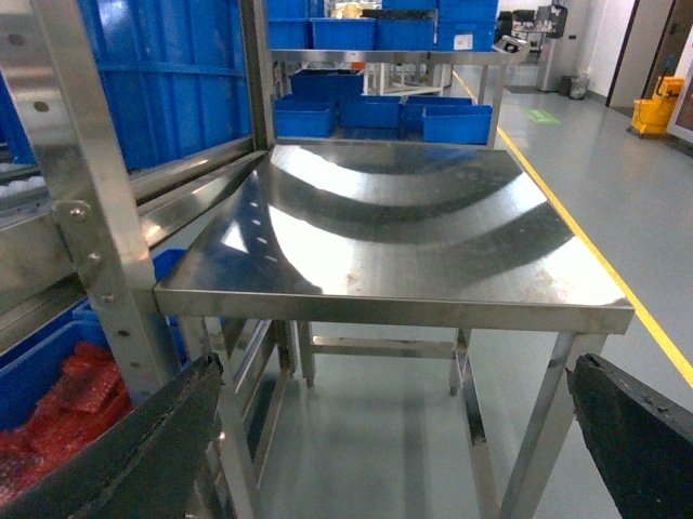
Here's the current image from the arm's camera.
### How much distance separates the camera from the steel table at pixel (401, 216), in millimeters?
~701 mm

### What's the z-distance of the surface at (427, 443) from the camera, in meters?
~1.248 m

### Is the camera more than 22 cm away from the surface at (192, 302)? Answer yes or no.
Yes

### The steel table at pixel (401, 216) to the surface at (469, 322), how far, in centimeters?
~25.7 cm

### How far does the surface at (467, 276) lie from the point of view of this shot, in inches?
~21.1 in

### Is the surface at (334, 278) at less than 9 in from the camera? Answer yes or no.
No

